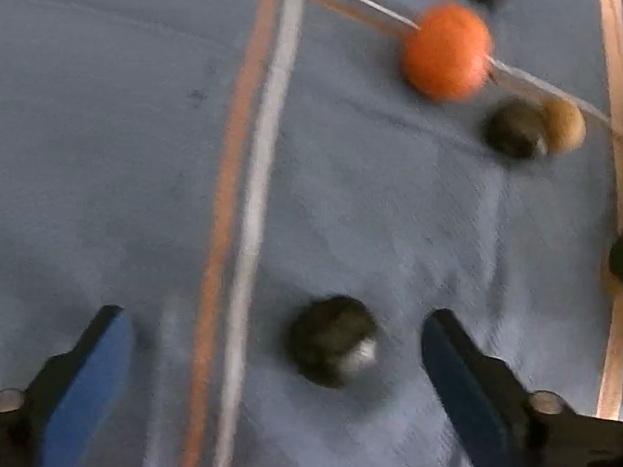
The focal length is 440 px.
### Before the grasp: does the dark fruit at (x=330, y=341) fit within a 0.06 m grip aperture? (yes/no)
Yes

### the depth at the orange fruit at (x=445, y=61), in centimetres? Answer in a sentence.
From the viewpoint of this photo, the orange fruit at (x=445, y=61) is 13 cm away.

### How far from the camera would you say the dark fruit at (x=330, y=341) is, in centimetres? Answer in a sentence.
From the lens, the dark fruit at (x=330, y=341) is about 11 cm away.

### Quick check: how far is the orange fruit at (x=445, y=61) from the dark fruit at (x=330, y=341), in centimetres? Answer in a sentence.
The distance from the orange fruit at (x=445, y=61) to the dark fruit at (x=330, y=341) is 10 cm.

